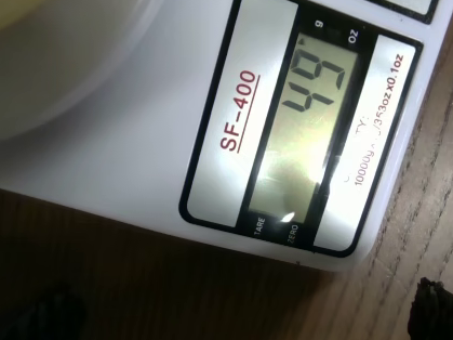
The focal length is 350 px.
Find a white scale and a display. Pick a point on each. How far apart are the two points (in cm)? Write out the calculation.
White scale: pixel (232, 146), depth ≈ 9.9 cm
Display: pixel (321, 65), depth ≈ 10.0 cm
Difference across the image ≈ 3.4 cm
Depth difference = 10.0 − 9.9 = 0.1 cm
Straight-line distance = √(difference across the image² + depth difference²) = √(3.4² + 0.1²) = 3.4 cm
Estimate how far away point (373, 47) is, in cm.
10.1
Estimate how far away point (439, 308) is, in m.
0.087
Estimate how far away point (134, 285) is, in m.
0.126
